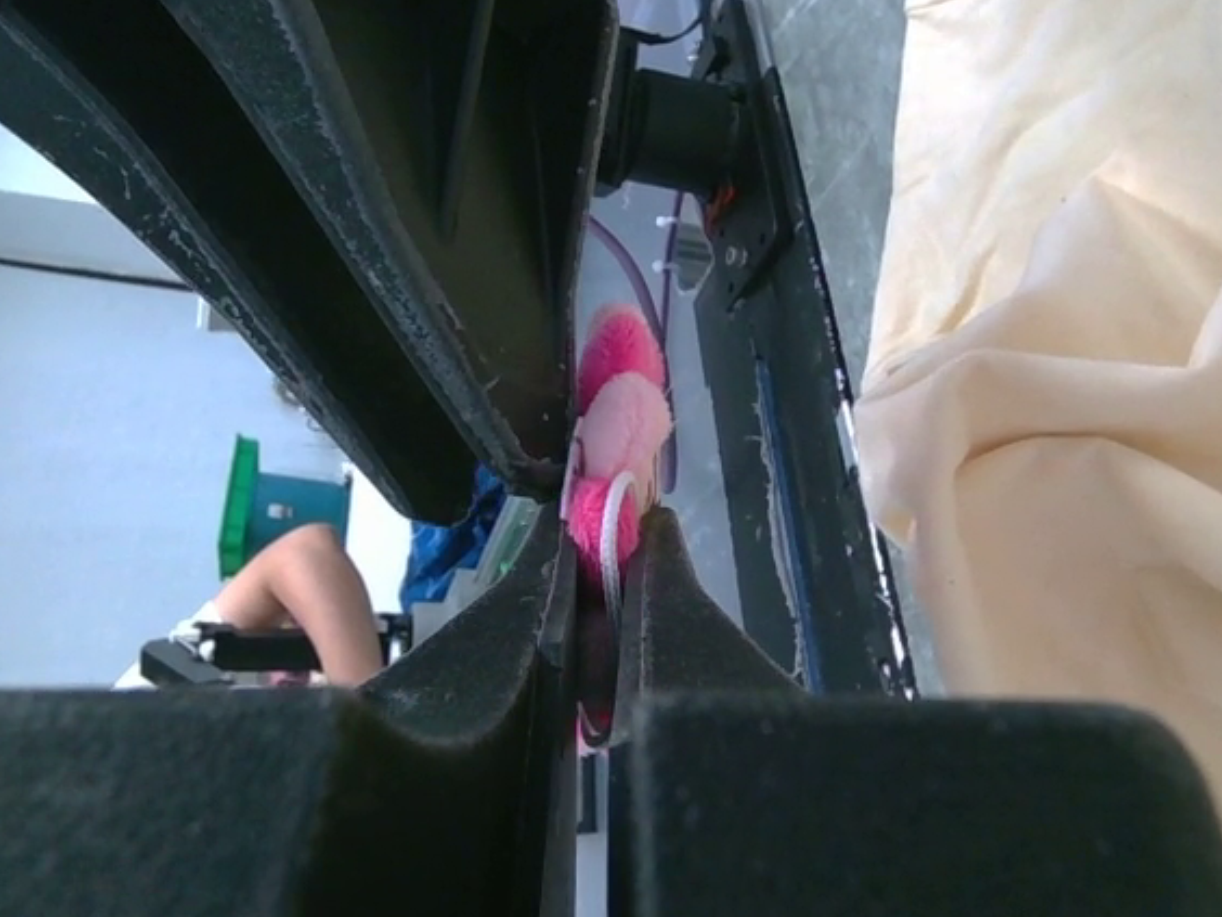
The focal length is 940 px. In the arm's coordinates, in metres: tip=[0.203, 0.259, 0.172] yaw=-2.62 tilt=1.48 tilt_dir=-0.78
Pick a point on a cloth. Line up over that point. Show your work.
Cloth: pixel (1205, 406)
Where the gripper would land: (946, 556)
Offset right in the image ≈ 0.019 m
Offset up in the image ≈ 0.028 m
Image right, in the arm's axes = (cos(yaw), sin(yaw)) = (cos(-2.62), sin(-2.62)) = (-0.867, -0.498)
Image up, in the arm's axes = (-sin(yaw), cos(yaw)) = (0.498, -0.867)
Move = offset right * image right + offset up * image up = 0.019 * (-0.867, -0.498) + 0.028 * (0.498, -0.867) = (-0.003, -0.034) m
Target = tip + move = (0.203, 0.259) + (-0.003, -0.034) = (0.200, 0.225) m
Distance to move = sqrt((-0.003)^2 + (-0.034)^2) = 0.034 m
Lined up before moving (within 0.02 m)? 0.034 >= 0.02, so no
